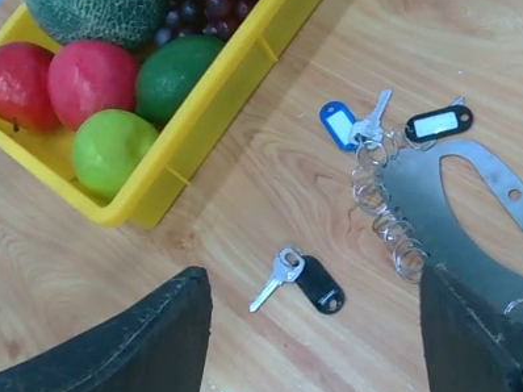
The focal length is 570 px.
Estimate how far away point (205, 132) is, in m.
0.442
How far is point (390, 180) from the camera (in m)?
0.404
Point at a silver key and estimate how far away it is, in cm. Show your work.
Pixel: (288, 263)
Endpoints: (256, 296), (299, 254)
Apparent size = √((299 - 256)² + (296 - 254)²) = 60 px
Real size ≈ 4.3 cm
Distance = focal length · real size / apparent size = 570 · 4.3 / 60 = 40.9 cm
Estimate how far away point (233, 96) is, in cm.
45.0
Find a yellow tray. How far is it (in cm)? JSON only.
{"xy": [180, 150], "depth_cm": 42.7}
